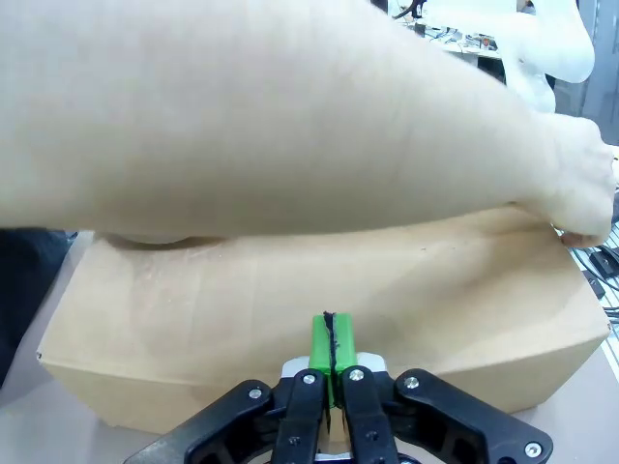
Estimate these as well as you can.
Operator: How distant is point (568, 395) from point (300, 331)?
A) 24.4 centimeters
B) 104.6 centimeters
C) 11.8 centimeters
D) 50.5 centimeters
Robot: A
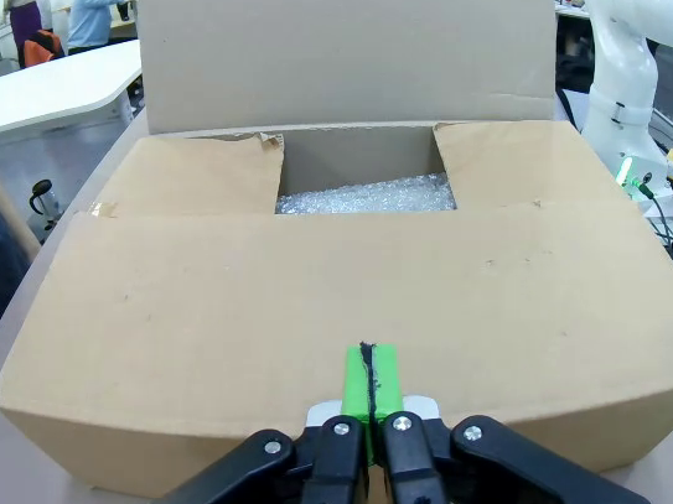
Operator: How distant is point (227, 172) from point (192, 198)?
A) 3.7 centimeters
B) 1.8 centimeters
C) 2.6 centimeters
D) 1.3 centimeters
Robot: A
